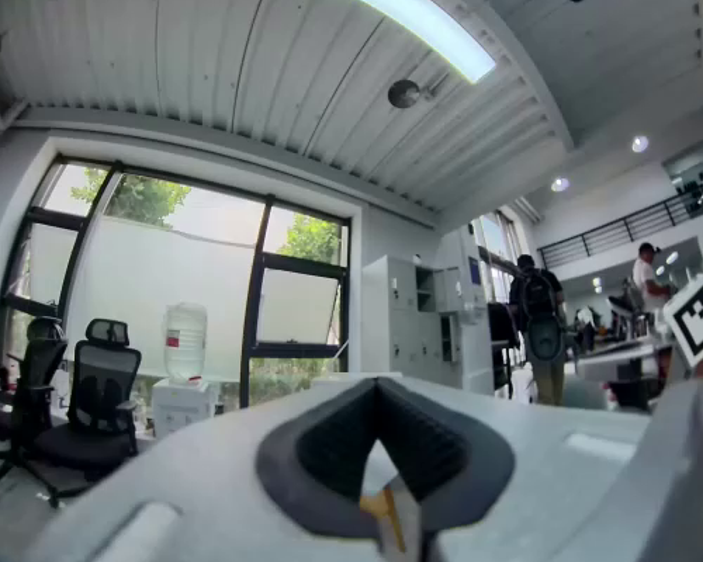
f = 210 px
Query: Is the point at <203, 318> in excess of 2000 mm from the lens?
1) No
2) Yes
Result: 1)
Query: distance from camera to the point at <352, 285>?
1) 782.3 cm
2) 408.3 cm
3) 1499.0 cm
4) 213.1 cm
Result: 4)
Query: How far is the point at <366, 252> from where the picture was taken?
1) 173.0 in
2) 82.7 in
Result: 2)
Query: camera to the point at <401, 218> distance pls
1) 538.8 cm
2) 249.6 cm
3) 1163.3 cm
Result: 2)
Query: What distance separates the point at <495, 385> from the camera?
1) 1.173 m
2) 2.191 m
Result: 2)
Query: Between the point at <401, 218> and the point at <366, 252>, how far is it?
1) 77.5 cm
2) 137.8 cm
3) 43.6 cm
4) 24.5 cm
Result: 1)
